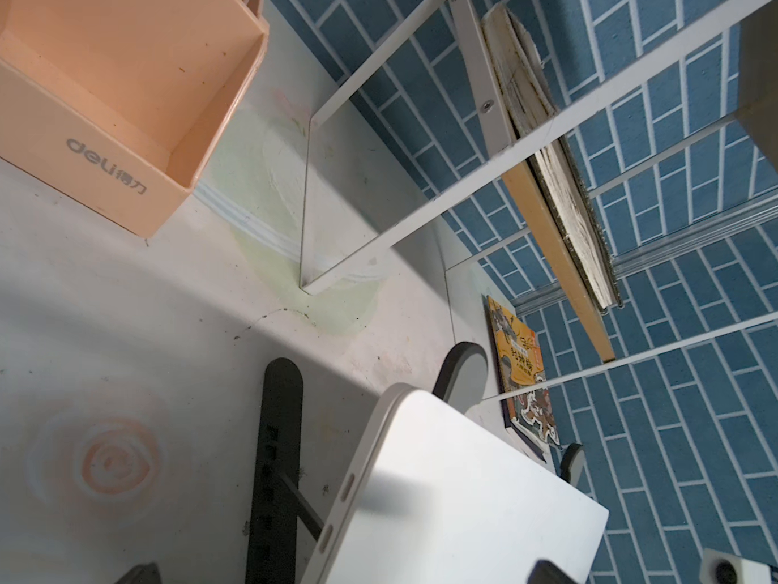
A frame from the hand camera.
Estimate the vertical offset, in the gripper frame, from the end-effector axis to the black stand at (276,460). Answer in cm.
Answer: Shift 6.1 cm down.
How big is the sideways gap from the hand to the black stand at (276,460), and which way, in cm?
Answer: Roughly 3.8 cm left.
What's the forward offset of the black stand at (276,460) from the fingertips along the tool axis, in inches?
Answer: Still 3.9 in.
